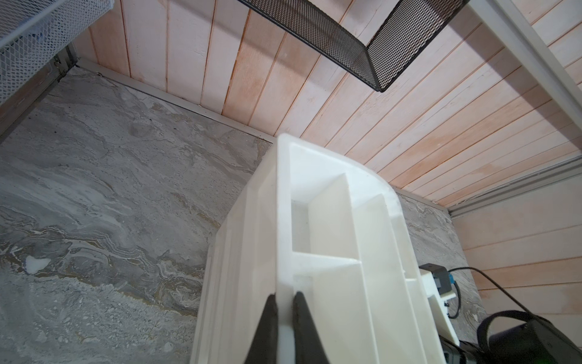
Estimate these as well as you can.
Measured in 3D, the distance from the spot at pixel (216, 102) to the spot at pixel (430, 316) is 19 in.
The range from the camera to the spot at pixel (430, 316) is 6 in.
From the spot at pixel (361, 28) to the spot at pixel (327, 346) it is 17 in.
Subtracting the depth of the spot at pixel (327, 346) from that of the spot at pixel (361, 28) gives 7 in.
